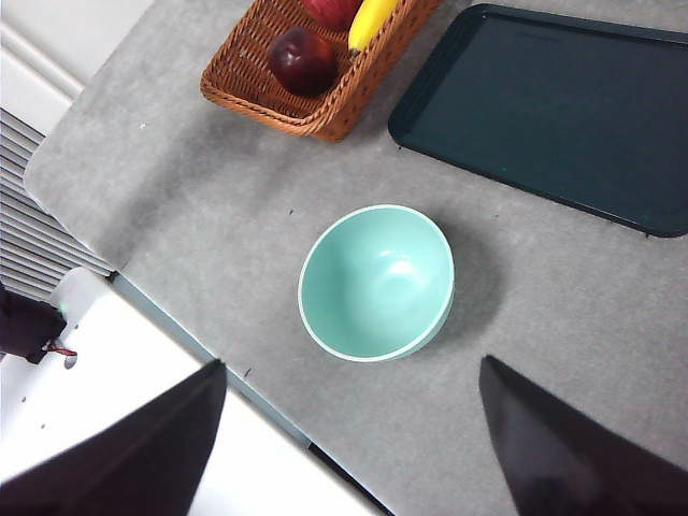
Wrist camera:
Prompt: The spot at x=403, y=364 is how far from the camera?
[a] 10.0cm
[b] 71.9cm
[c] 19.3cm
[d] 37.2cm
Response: d

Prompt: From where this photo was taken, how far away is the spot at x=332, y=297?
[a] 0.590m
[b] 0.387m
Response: b

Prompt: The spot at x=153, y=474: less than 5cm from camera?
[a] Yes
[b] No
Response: b

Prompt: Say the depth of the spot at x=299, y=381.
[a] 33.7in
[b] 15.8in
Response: b

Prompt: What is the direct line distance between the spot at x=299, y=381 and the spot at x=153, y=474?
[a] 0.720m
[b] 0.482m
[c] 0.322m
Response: c

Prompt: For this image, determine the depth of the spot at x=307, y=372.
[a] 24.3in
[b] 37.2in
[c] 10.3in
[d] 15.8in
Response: d

